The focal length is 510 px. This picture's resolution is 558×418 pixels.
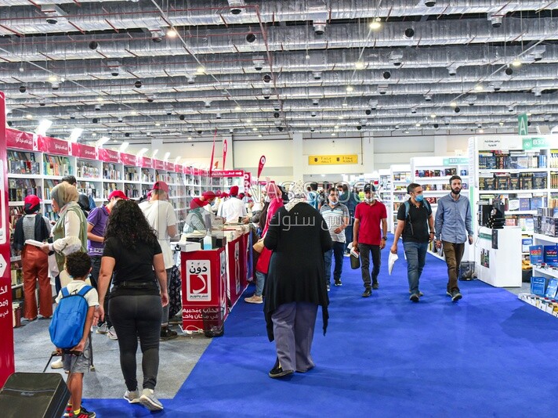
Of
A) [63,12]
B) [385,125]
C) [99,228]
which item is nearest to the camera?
[99,228]

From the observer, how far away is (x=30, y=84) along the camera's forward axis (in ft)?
52.6

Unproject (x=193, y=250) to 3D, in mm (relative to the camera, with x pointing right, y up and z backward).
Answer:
(-950, -455, -5576)

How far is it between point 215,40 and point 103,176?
3.96 m

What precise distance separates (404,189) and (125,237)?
53.7 feet

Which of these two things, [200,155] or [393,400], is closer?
[393,400]

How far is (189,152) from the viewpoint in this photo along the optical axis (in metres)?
30.3

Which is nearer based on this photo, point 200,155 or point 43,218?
point 43,218

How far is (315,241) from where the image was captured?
418 centimetres

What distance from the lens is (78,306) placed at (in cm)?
325

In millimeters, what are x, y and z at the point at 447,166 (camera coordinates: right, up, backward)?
(4859, 1235, -14687)

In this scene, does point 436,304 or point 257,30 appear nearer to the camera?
point 436,304

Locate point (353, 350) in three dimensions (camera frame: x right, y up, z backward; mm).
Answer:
(724, -1384, -4957)

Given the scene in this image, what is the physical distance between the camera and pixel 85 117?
70.2ft

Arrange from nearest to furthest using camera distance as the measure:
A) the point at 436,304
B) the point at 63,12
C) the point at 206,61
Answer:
the point at 436,304 → the point at 63,12 → the point at 206,61

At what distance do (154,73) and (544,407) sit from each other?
494 inches

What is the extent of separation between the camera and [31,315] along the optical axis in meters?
6.30

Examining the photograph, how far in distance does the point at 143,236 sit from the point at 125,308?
1.65 feet

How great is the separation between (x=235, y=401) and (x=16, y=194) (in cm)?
545

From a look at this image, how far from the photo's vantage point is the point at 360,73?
49.7 feet

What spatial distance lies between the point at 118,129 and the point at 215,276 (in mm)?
22042

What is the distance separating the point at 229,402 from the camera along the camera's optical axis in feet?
12.1

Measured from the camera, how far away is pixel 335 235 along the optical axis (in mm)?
7952
